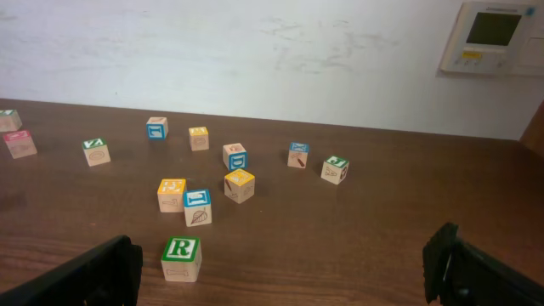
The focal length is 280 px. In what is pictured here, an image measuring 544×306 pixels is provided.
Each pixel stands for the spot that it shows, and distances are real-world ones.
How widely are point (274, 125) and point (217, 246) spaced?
0.346 metres

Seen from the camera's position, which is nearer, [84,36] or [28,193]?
[28,193]

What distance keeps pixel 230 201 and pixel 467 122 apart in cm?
57.3

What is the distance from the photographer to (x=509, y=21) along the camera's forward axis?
50.7 centimetres

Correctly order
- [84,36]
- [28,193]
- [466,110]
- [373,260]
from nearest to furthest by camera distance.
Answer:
[373,260]
[28,193]
[84,36]
[466,110]

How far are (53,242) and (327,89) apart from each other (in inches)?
20.46

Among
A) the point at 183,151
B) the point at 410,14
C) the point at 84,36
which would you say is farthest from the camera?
the point at 84,36

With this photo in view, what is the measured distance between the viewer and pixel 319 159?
49.2cm

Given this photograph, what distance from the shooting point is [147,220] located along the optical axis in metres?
0.333

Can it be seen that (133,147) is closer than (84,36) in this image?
Yes

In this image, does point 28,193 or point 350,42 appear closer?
point 28,193

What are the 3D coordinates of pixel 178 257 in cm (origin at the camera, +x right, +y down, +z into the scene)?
(-8.5, 9.7, 25.5)

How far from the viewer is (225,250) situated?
30.4 centimetres

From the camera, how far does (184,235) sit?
1.042 feet

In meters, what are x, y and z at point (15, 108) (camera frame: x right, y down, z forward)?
(-0.544, -0.095, 0.586)

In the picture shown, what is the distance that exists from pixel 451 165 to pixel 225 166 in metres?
0.414

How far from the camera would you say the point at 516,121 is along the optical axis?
2.007ft

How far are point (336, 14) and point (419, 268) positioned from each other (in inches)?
17.57

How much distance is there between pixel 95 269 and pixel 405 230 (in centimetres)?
36.3

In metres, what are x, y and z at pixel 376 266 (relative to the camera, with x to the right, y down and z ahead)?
(0.117, 0.124, 0.299)

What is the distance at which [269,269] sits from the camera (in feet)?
0.939

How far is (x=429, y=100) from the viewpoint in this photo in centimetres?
59.6

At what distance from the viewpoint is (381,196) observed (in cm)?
41.0
